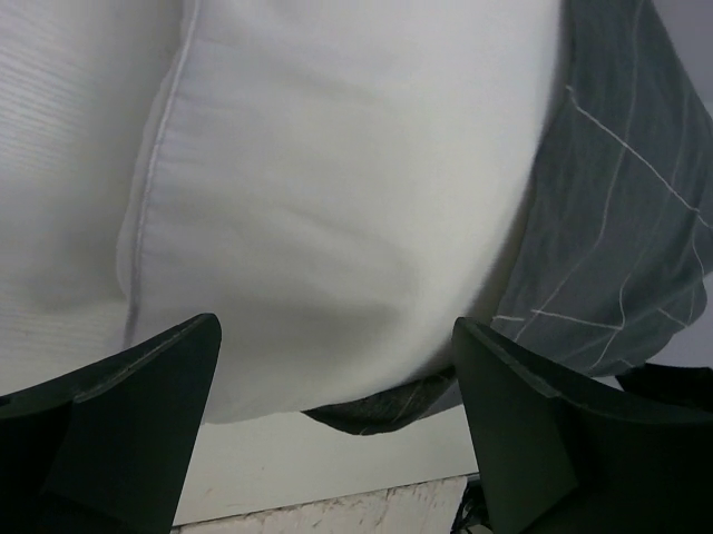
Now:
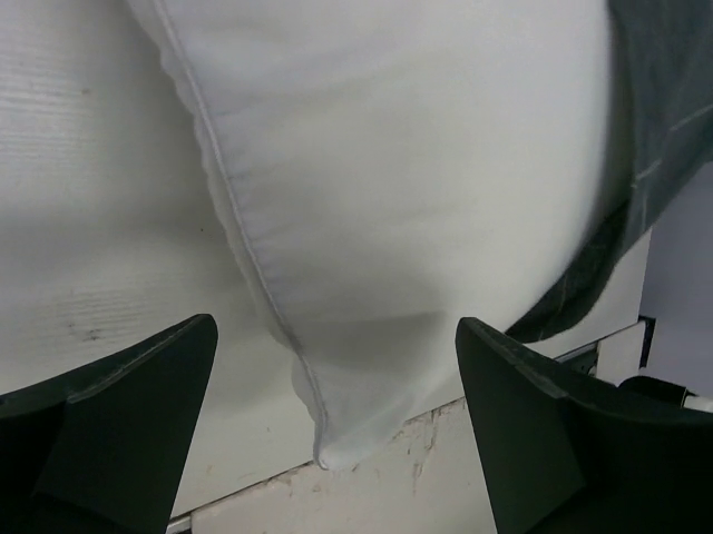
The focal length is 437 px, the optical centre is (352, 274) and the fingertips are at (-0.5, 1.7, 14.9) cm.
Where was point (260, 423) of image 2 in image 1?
[252, 459]
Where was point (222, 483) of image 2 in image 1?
[211, 506]
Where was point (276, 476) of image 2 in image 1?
[254, 513]
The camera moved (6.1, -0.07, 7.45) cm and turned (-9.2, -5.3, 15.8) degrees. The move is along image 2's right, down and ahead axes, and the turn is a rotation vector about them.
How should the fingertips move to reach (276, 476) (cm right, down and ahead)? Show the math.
Same point in image 1: (254, 513)
Lens distortion: small
With the camera's turn undone = (254, 513) rotated by (9.2, 5.3, -15.8) degrees = (354, 438)
Disparity in x = 354 - 276 = 78 px
Pixels from centre = 354 - 352 = 2 px
Depth = (focal length · move right - pixels from centre · move ahead) / disparity = (437 · 6.1 - 2 · 7.45) / 78 = (2665.7 - 14.9) / 78 = 2650.8 / 78 = 34.0 cm
Right of the camera ≈ -5.9 cm
Down from the camera ≈ 16.0 cm
Offset = (right, down, depth) - fingertips = (-5.9, 16.0, 34.0) - (-0.5, 1.7, 14.9) = (-5.4, 14.3, 19.1) cm
Is that point where the fingertips would close? no
